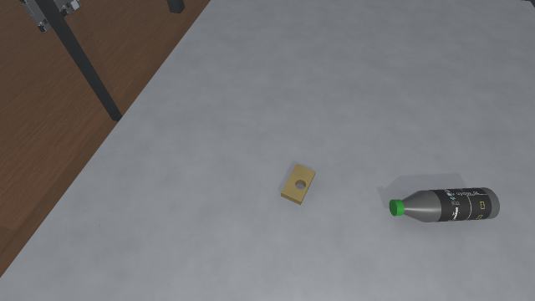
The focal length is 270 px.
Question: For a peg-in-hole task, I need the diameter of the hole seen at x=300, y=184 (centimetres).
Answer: 2.2

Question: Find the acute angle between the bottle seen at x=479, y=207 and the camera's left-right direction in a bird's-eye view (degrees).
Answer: 3

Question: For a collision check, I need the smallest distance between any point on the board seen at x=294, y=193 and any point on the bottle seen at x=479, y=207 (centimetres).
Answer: 15.0

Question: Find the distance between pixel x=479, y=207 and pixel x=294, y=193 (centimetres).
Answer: 32.6

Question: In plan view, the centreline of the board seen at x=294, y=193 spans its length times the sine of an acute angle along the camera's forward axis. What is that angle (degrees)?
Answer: 63

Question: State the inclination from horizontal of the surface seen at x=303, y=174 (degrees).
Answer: 0

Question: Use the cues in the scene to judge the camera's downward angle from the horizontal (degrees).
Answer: 53

